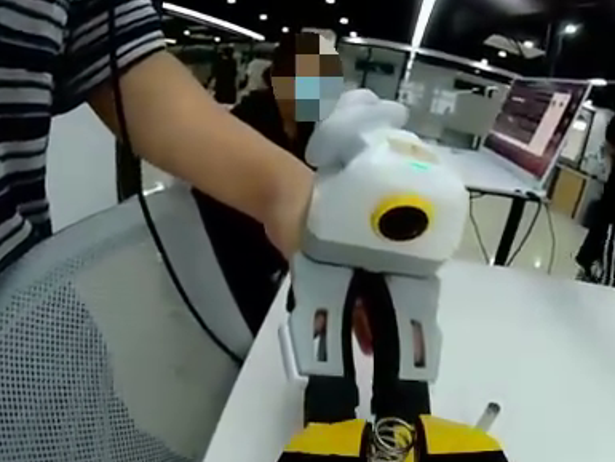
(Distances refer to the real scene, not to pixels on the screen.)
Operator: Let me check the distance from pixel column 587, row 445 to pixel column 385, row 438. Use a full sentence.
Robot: The real-world distance between pixel column 587, row 445 and pixel column 385, row 438 is approximately 0.266 m.
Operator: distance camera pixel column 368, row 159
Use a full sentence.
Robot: The camera sees pixel column 368, row 159 at a depth of 0.141 m.
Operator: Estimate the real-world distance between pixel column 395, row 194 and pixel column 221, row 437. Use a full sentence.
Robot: The distance separating pixel column 395, row 194 and pixel column 221, row 437 is roughly 0.230 m.
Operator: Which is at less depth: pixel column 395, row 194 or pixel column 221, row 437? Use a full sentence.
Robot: Of pixel column 395, row 194 and pixel column 221, row 437, the shallower in depth is pixel column 395, row 194.
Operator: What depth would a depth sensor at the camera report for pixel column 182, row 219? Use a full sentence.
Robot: The distance from the camera to pixel column 182, row 219 is 0.294 m.
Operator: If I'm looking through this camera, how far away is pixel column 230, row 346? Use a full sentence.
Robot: The range from the camera to pixel column 230, row 346 is 0.320 m.
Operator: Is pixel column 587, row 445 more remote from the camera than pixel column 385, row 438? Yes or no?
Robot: yes
